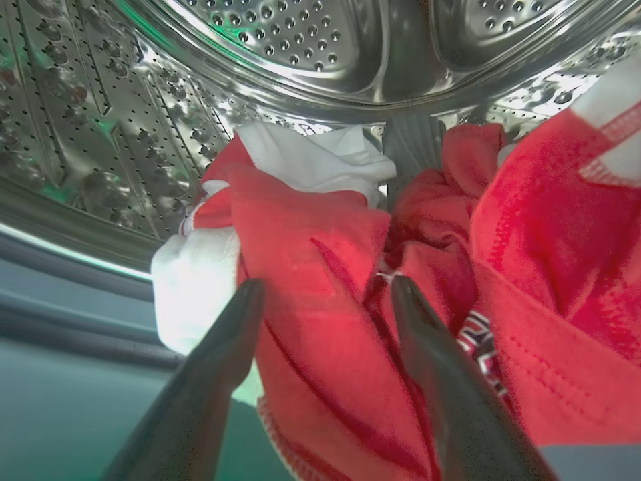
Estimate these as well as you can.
Camera distance of the spot at [61, 276] (centimeters)? -> It's 13.7 cm away.
Give the depth of the spot at [9, 207] relative to the camera. (in centimeters) -> Roughly 13.2 cm.
Compared with the spot at [82, 247], is the spot at [6, 300] farther from the camera? Yes or no? -> No.
How far away from the viewer does the spot at [17, 248] sit (centimeters)? -> Depth: 12.7 cm.
What's the depth to the spot at [8, 280] (centimeters)? -> It's 12.0 cm away.
camera to the spot at [5, 199] distance pls
(in centimeters) -> Approximately 13.3 cm.
What is the direct line distance between the spot at [61, 276] and the spot at [17, 248] (centimeters)? -> It's about 1.9 cm.
